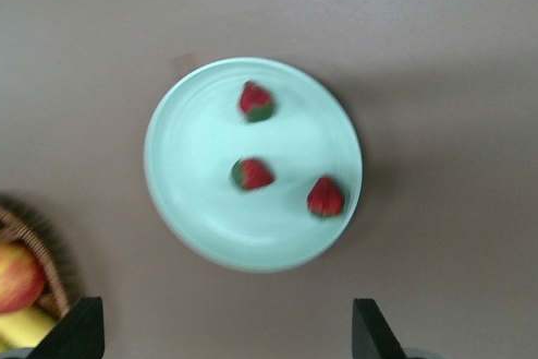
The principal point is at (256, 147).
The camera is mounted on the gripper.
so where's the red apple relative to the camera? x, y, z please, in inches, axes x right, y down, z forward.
(-10.1, 5.3, 16.8)
